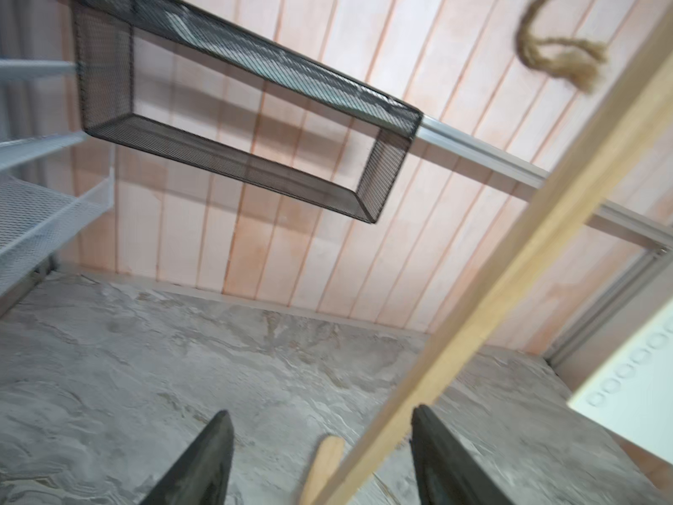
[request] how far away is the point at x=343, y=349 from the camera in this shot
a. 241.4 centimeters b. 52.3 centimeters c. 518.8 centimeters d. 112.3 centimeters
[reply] b
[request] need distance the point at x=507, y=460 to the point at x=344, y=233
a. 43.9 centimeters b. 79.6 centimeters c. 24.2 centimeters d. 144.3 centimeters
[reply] a
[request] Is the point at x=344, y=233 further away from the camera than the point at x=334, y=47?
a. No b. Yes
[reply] b
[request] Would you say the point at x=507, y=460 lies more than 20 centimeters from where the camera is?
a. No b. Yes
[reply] b
